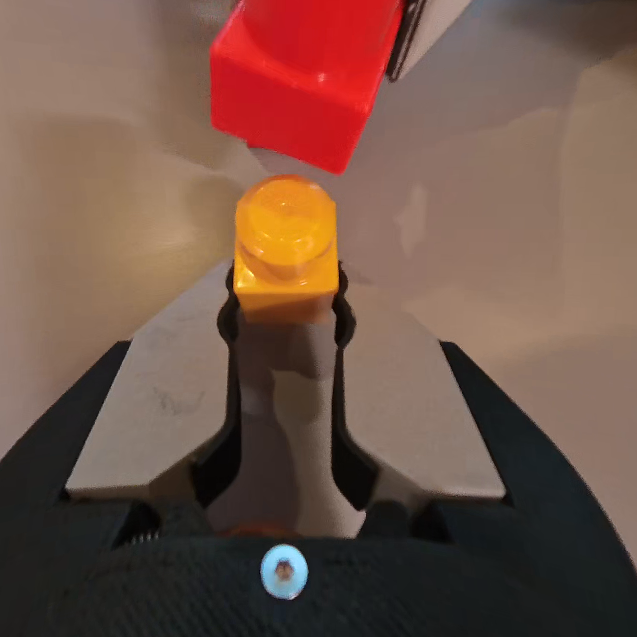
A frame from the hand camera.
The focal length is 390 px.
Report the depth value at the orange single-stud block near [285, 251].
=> approx. 9.7cm
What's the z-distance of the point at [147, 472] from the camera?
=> approx. 6.4cm
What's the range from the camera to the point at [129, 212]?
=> approx. 16.5cm
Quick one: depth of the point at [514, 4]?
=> approx. 22.1cm
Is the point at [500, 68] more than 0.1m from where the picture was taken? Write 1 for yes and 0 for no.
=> 1
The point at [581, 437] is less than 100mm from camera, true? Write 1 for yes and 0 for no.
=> 0
